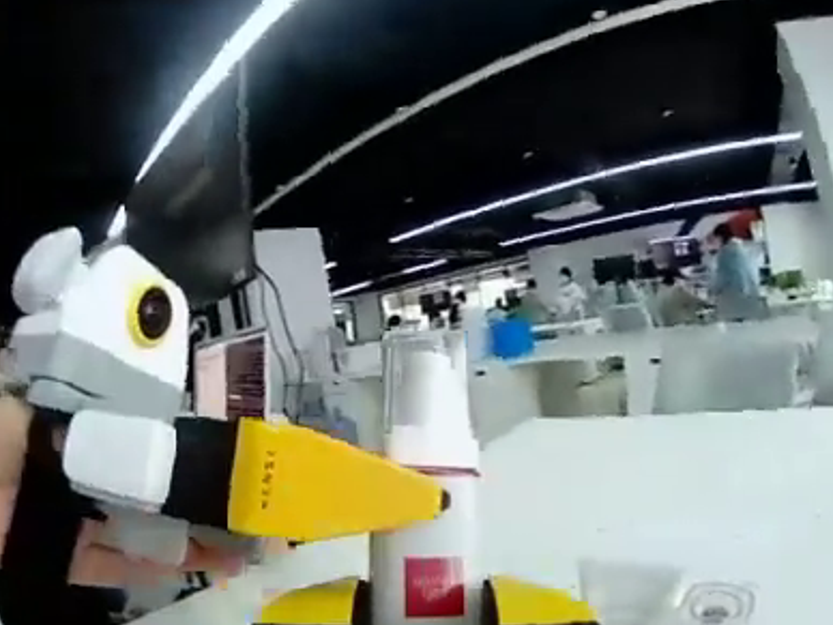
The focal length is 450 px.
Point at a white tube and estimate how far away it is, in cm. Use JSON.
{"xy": [426, 570], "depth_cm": 10.5}
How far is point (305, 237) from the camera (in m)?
4.86
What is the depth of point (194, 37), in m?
1.50
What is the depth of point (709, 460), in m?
0.70
